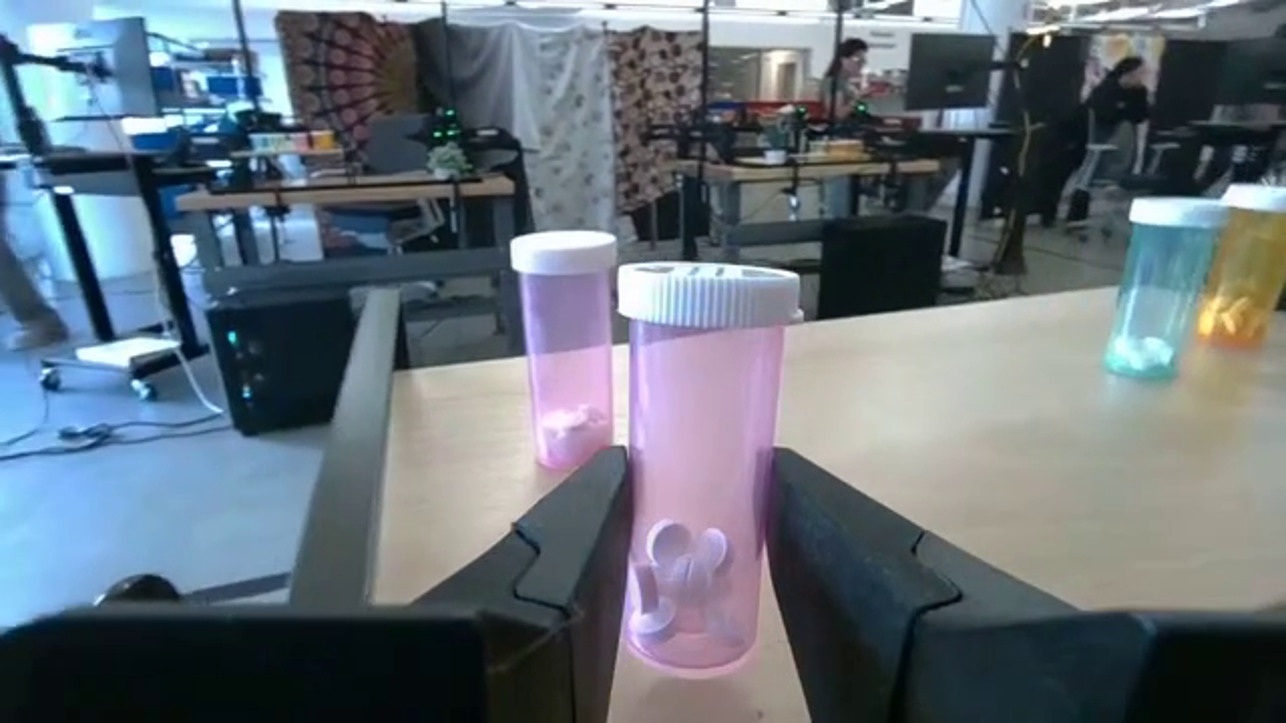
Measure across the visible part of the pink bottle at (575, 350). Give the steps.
Real size ≈ 2.3 cm
Endpoints: (527, 350), (609, 350)
Size in pixels = 609 − 527 = 82 px
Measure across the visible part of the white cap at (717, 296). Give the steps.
Real size ≈ 2.5 cm
Endpoints: (619, 296), (798, 296)
Size in pixels = 798 − 619 = 179 px
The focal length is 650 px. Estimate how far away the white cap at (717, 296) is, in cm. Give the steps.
Depth = focal length × real size / size in pixels = 650 × 2.5 / 179 = 9.1 cm
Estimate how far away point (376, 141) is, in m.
2.666
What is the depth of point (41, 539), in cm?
187.7
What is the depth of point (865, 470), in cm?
18.5
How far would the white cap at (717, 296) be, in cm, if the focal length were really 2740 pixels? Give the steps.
Depth = focal length × real size / size in pixels = 2740 × 2.5 / 179 = 38.3 cm
